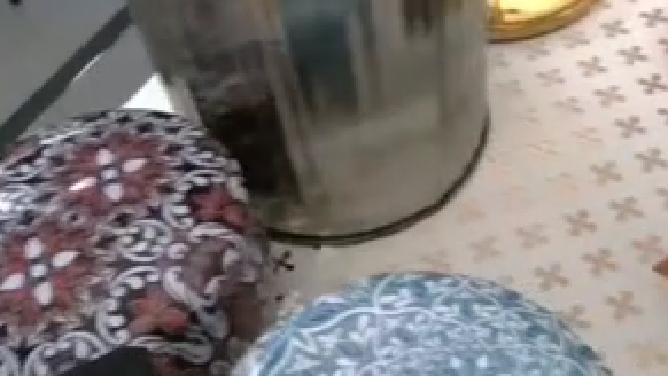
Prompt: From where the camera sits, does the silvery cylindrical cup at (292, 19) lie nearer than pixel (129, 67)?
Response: Yes

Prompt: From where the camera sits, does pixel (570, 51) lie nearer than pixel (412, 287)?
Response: No

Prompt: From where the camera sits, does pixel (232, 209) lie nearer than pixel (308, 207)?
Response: Yes

